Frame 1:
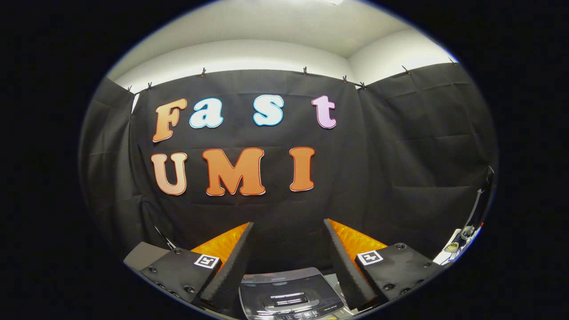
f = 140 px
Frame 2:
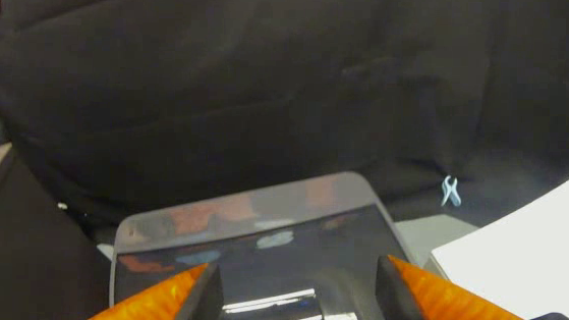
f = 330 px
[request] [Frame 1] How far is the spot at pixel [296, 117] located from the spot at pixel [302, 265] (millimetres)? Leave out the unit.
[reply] 1394
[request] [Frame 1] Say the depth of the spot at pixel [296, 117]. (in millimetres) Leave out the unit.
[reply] 917
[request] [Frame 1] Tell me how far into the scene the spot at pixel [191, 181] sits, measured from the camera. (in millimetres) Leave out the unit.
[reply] 754
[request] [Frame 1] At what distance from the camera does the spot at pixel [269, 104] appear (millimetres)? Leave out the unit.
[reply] 872
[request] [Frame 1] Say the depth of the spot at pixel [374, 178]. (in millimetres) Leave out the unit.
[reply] 994
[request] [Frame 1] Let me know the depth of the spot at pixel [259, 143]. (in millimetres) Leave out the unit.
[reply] 862
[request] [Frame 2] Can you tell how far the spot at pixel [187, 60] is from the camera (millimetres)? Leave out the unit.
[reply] 749
